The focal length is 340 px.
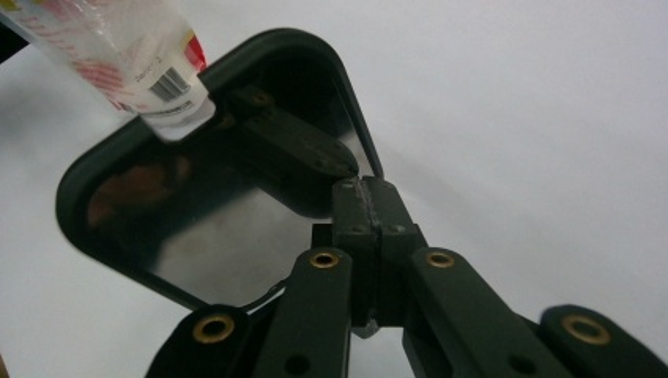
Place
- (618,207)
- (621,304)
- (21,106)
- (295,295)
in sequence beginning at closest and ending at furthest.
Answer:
(295,295) < (621,304) < (618,207) < (21,106)

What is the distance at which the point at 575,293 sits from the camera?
6.92 inches

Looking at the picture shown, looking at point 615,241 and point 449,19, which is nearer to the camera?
point 615,241

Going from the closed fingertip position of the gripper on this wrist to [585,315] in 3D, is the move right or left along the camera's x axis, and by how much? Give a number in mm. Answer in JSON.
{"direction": "right", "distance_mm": 34}

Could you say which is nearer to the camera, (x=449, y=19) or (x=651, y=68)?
(x=651, y=68)

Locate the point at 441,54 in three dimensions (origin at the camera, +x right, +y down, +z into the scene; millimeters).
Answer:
(87, -108, 275)

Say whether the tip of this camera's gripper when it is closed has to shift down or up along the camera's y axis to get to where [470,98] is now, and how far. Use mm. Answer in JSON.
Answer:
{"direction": "up", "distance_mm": 72}

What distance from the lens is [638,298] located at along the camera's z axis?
0.168m

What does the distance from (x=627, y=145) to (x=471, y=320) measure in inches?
8.72

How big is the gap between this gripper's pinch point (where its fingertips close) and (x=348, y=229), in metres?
0.031

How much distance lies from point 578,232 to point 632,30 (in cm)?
16.6

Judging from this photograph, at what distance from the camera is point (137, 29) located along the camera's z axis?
0.225 meters

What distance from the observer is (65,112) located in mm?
352

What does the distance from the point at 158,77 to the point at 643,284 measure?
0.319 metres

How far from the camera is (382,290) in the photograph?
0.269 feet

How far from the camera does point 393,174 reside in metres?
0.234

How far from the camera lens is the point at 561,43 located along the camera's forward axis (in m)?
0.253

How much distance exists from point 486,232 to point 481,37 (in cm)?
16.7

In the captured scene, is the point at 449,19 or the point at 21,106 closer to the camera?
the point at 449,19

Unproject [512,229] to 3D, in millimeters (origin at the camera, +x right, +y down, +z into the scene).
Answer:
(104, 24, 198)

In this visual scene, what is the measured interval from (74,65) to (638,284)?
1.275 feet

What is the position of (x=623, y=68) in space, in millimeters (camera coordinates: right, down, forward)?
(196, -81, 230)

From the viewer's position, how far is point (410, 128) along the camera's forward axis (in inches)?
9.78

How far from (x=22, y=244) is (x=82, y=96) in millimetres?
162

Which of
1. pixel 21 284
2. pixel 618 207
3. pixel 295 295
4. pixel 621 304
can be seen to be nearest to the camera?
pixel 295 295

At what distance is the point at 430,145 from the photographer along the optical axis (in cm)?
23.7

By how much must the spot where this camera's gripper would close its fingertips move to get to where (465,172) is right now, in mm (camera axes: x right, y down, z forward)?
(77, -17, 110)
